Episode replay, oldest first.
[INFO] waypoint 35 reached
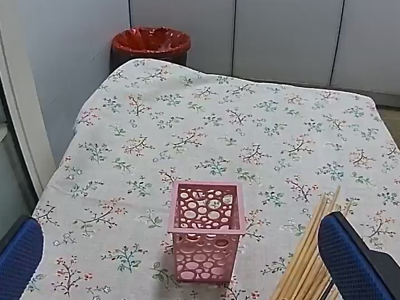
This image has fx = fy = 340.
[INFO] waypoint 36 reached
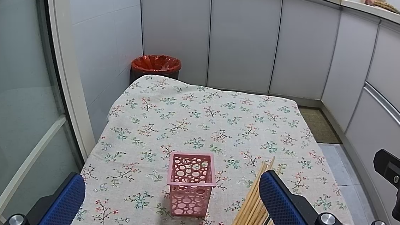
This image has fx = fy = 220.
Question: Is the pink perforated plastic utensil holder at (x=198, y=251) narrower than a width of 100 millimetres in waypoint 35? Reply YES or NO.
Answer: YES.

